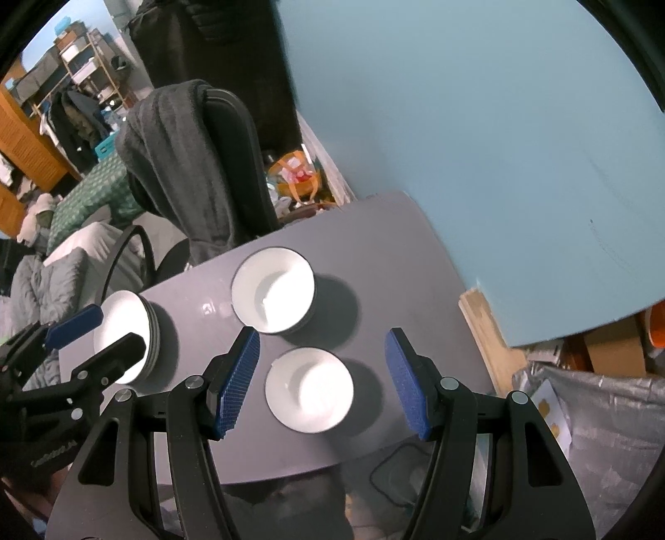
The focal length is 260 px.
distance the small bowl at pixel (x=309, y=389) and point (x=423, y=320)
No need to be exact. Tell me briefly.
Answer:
About 19 cm apart.
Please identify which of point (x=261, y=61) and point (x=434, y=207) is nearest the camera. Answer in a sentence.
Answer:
The closer one is point (x=434, y=207).
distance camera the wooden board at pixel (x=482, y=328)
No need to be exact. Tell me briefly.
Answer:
Close to 31 cm.
